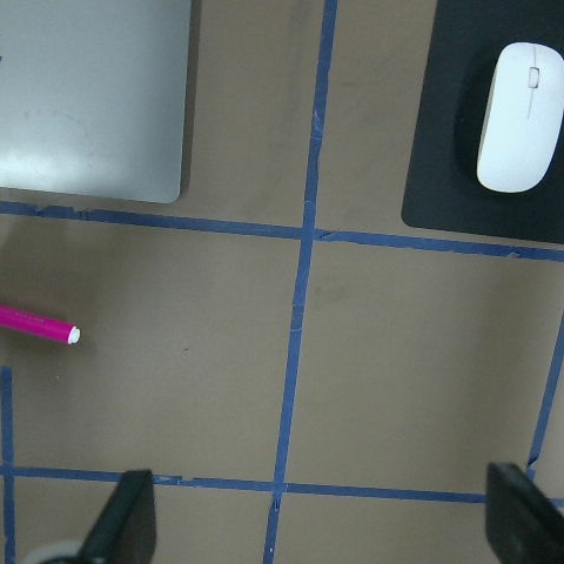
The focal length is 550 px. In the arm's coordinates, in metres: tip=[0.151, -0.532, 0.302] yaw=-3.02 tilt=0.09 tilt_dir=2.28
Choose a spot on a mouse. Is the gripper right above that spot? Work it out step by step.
Mouse: at (523, 120)
Spot straight below the gripper: (275, 289)
Gap right in the picture ≈ 0.189 m
Gap up in the picture ≈ 0.130 m
Picture right, in the arm's axes = (cos(yaw), sin(yaw)) = (cos(-3.02), sin(-3.02)) = (-0.993, -0.121)
Picture up, in the arm's axes = (-sin(yaw), cos(yaw)) = (0.121, -0.993)
Move = gap right · picture right + gap up · picture up = 0.189 · (-0.993, -0.121) + 0.130 · (0.121, -0.993) = (-0.172, -0.152) m
New position = tip + move = (0.151, -0.532) + (-0.172, -0.152) = (-0.021, -0.684) m
Length of the move = √((-0.172)² + (-0.152)²) = 0.230 m
Lined up (within 0.02 m)? 0.230 ≥ 0.02, so no
